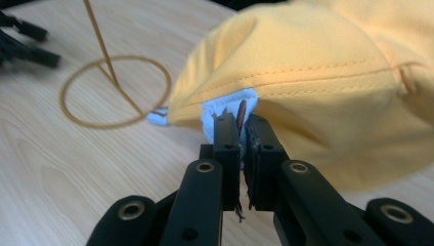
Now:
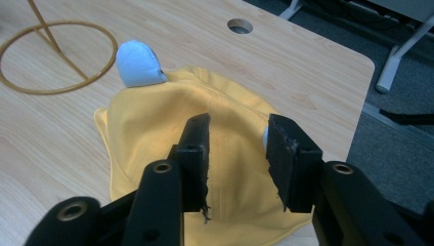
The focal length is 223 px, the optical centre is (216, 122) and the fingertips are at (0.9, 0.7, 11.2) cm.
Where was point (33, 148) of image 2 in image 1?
[88, 185]
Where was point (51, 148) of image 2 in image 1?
[105, 186]
